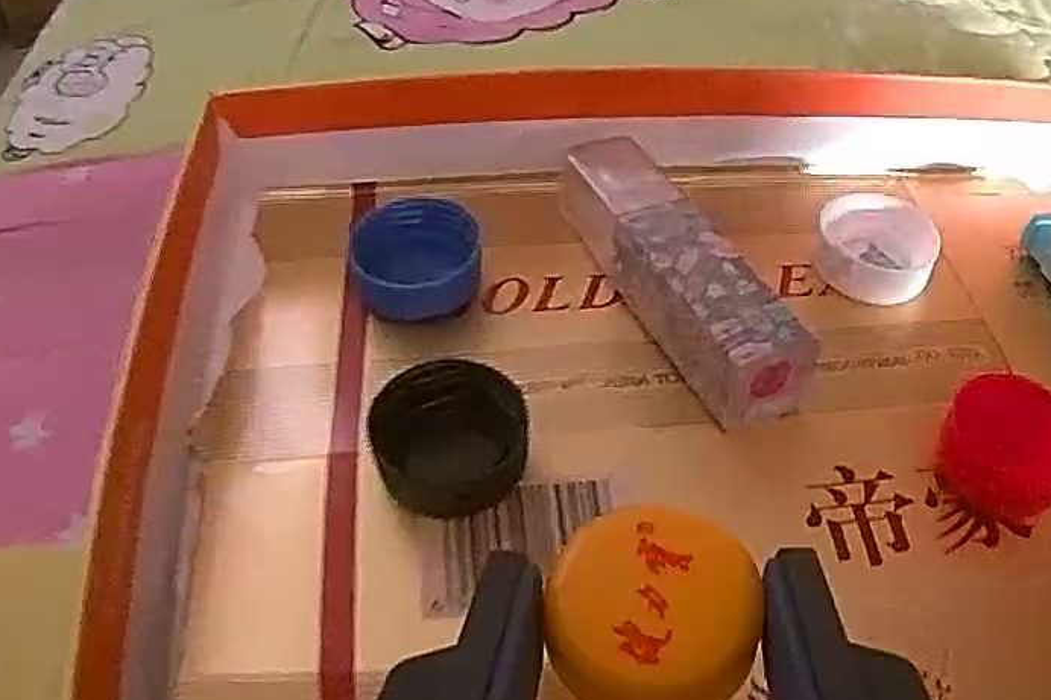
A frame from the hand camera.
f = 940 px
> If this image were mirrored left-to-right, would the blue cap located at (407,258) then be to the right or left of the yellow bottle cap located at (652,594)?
right
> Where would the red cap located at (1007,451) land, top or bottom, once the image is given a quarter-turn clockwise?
bottom
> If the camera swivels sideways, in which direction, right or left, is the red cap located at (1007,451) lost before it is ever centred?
left
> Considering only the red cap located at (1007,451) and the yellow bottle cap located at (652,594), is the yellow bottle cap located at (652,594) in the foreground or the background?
the foreground
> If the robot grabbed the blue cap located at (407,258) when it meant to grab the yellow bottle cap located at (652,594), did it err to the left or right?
left
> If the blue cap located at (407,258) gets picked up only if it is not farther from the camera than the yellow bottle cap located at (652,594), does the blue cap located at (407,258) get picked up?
no
